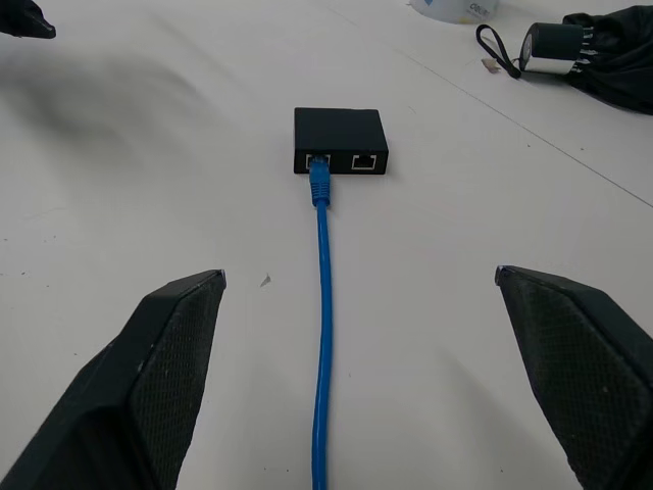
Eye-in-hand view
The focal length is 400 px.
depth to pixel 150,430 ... 6.1cm
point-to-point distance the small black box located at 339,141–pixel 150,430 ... 19.5cm
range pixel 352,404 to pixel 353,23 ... 35.7cm
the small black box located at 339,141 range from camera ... 23.1cm
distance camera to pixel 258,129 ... 26.0cm
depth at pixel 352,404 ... 14.9cm
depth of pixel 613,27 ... 29.2cm
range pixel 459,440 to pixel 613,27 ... 32.1cm
